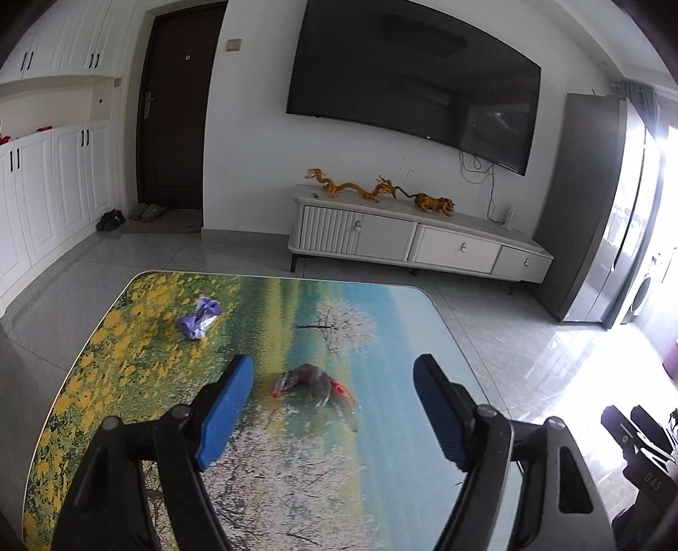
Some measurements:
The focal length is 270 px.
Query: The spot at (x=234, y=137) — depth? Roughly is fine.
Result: 1.3 m
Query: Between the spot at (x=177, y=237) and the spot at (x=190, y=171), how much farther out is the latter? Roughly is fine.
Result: 0.3 m
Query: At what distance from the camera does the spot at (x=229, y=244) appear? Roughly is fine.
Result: 1.6 m
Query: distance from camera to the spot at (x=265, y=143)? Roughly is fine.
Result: 1.3 m
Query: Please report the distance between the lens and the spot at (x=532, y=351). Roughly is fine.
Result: 1.1 m
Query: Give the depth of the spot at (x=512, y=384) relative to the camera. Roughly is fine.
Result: 0.9 m
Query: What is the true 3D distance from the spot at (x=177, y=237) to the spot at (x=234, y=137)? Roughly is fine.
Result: 0.8 m
